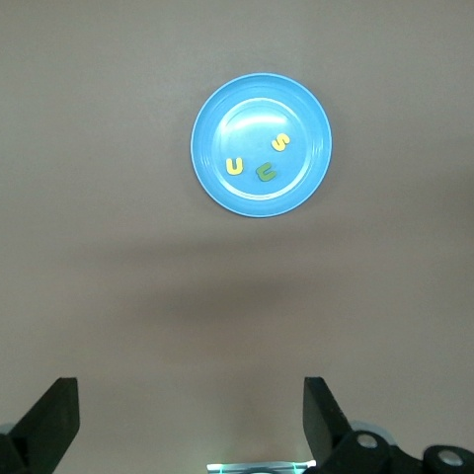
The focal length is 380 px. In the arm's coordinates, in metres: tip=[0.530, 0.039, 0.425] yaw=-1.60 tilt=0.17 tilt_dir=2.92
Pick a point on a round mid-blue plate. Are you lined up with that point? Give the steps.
Round mid-blue plate: pixel (263, 133)
Going straight down, the gripper lands at: (218, 211)
Gap right in the picture ≈ 0.065 m
Gap up in the picture ≈ 0.113 m
Picture right, in the arm's axes = (cos(yaw), sin(yaw)) = (cos(-1.60), sin(-1.60)) = (-0.029, -1.000)
Picture up, in the arm's axes = (-sin(yaw), cos(yaw)) = (1.000, -0.029)
Move = gap right × picture right + gap up × picture up = 0.065 × (-0.029, -1.000) + 0.113 × (1.000, -0.029) = (0.111, -0.068) m
Target = tip + move = (0.530, 0.039) + (0.111, -0.068) = (0.641, -0.029) m
Length of the move = √(0.111² + (-0.068)²) = 0.130 m
Lined up (within 0.02 m)? 0.130 ≥ 0.02, so no
